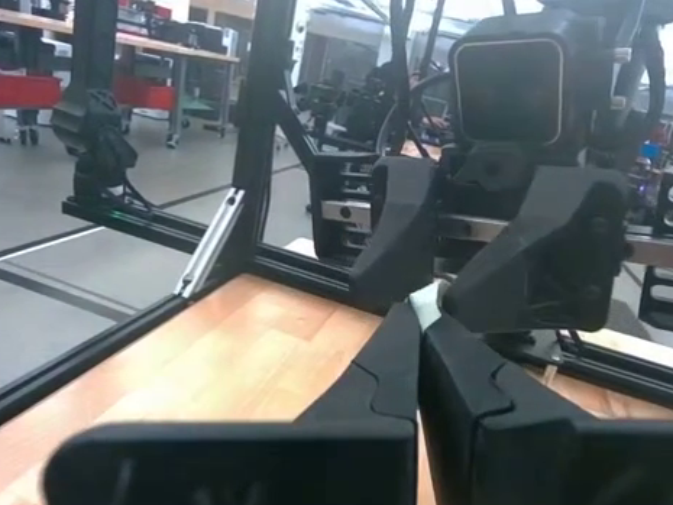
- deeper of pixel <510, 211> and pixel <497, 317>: Pixel <510, 211>.
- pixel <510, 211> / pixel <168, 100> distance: 492.9cm.
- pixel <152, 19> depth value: 460.6cm.
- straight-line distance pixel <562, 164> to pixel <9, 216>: 299.6cm.
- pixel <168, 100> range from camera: 460.3cm.
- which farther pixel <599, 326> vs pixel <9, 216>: Pixel <9, 216>.
